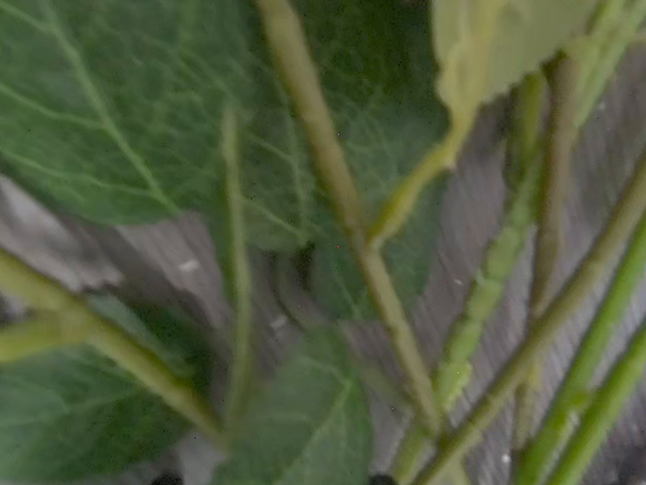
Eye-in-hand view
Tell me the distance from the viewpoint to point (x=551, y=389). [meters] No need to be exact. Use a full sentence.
From the viewpoint of this photo, point (x=551, y=389) is 0.14 meters away.
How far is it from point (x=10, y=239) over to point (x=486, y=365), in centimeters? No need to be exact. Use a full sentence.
The 3D distance between point (x=10, y=239) and point (x=486, y=365) comes to 11 centimeters.
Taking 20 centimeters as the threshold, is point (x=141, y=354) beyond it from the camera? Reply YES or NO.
NO
